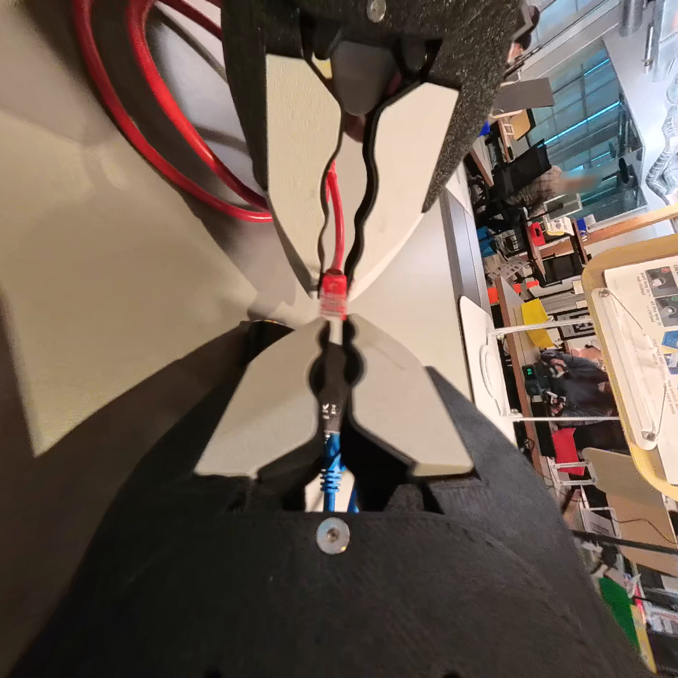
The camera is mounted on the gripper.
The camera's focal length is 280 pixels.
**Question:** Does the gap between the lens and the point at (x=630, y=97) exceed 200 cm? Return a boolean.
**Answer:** True

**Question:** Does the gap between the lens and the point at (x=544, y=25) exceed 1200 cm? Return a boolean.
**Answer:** False

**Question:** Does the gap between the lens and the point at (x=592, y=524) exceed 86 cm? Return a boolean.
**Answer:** True

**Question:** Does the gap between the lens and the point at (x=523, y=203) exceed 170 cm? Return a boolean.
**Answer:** True

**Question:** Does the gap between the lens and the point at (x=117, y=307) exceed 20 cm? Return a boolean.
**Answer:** False

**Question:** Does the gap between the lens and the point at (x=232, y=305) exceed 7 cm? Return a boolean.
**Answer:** True

